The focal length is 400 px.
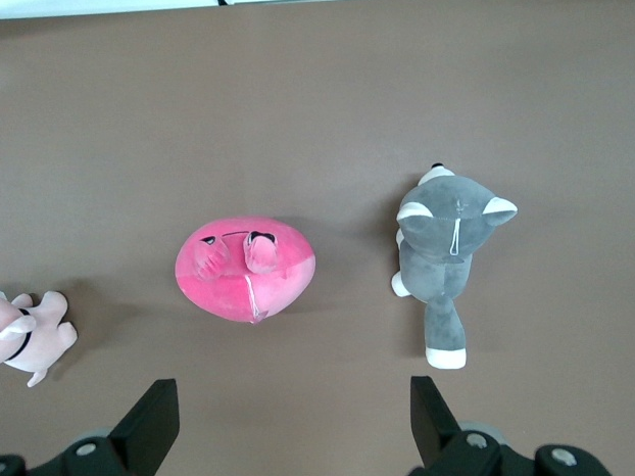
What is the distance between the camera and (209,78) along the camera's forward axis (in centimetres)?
61.4

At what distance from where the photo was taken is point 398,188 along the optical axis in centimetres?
61.6

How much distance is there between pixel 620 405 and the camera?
0.624 metres

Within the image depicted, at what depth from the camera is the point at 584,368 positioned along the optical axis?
0.623 m

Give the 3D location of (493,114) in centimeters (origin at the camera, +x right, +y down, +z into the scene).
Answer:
(27.1, -18.9, 60.3)

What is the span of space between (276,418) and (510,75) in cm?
65.7

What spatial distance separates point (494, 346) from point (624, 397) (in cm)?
22.5

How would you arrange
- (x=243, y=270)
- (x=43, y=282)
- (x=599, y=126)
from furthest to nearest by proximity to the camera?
1. (x=43, y=282)
2. (x=599, y=126)
3. (x=243, y=270)

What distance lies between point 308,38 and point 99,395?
0.669 m

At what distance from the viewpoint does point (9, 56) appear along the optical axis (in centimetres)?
62.2

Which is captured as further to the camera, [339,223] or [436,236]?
[339,223]

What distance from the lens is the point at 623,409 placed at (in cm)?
62.5

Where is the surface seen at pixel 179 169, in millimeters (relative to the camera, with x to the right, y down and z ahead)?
(-218, -109, 625)

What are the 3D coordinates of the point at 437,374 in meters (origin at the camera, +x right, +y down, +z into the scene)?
(0.194, 0.220, 0.633)

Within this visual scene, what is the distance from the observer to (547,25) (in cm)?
59.1

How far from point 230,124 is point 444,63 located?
0.343 metres

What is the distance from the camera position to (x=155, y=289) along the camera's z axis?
2.095 feet

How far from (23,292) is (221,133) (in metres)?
0.417

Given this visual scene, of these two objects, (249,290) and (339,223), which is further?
(339,223)

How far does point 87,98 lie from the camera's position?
2.043ft

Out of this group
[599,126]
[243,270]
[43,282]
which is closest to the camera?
[243,270]

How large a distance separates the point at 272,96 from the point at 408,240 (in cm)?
31.0
